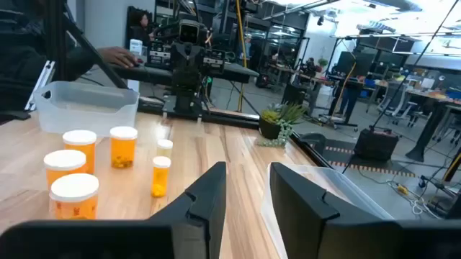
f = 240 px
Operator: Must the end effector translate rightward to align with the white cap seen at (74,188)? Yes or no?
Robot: No.
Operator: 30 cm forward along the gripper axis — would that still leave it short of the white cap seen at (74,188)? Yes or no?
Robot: No.
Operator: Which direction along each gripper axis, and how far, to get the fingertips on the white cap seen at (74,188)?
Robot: Left: 18.0 cm, down: 9.2 cm, forward: 12.0 cm.
